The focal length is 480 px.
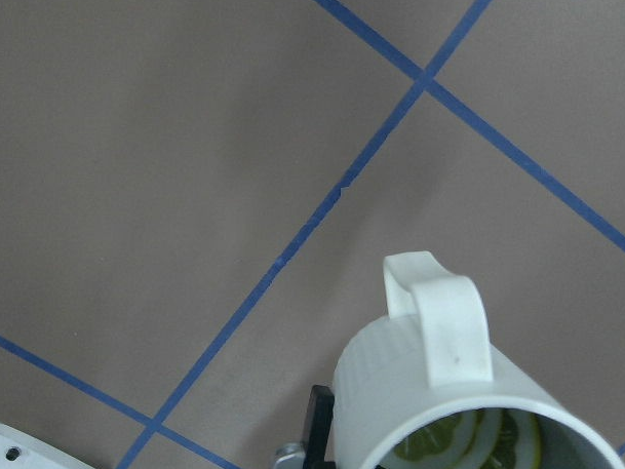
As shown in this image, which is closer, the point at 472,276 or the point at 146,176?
the point at 146,176

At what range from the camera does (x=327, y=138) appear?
0.372m

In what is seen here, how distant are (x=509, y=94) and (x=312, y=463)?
0.995ft

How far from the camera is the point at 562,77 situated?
0.361 meters

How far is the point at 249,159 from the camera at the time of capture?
0.377m

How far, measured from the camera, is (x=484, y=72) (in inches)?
14.12

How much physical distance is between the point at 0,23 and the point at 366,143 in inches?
11.12

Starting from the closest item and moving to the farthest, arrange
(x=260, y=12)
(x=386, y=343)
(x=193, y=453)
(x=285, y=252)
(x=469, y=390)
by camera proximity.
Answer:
(x=469, y=390) < (x=386, y=343) < (x=260, y=12) < (x=285, y=252) < (x=193, y=453)

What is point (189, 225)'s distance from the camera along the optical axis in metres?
0.393

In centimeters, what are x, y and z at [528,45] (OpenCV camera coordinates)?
(15.9, -13.9, 35.3)

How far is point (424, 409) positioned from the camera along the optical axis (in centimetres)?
14.2

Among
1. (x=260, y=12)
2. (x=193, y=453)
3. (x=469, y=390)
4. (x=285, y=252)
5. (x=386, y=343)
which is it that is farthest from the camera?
(x=193, y=453)

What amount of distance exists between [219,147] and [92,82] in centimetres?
10.4

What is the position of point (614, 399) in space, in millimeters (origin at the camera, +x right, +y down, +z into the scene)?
(288, 158, 455)

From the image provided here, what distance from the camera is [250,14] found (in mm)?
343

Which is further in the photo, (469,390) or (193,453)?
(193,453)

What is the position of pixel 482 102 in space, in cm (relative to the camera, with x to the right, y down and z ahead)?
(13.0, -10.1, 36.6)

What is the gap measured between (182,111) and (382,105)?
0.501 feet

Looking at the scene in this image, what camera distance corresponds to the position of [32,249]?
396 mm

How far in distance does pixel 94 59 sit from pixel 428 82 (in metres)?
0.249

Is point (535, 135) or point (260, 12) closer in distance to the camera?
point (260, 12)

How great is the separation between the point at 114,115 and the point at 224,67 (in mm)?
93

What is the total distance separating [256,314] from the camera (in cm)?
41.9
